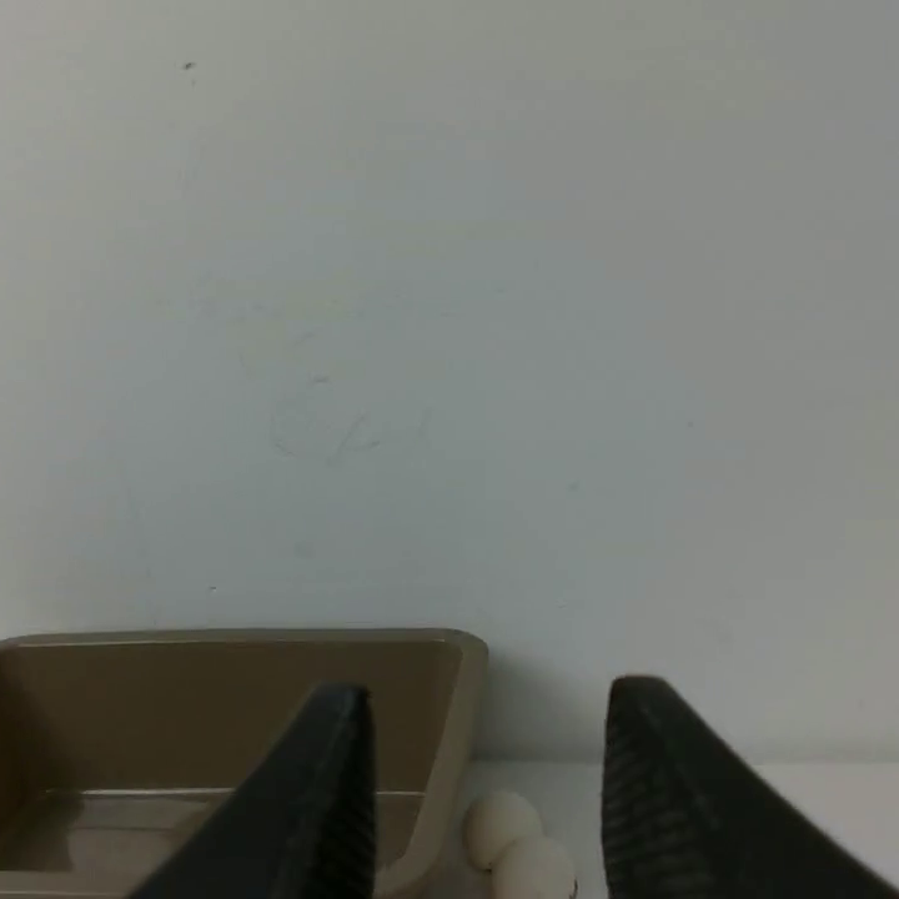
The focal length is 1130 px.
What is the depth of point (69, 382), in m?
0.626
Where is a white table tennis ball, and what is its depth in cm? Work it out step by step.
Location: (501, 819)
Endpoints: (465, 847), (528, 802)
Size in the image = √((528 − 465)² + (847 − 802)²) = 77 px
Real size ≈ 3.8 cm
Distance = focal length × real size ÷ size in the image = 1130 × 3.8 ÷ 77 = 55.8 cm
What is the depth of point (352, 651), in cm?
62.9
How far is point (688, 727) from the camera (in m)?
0.103
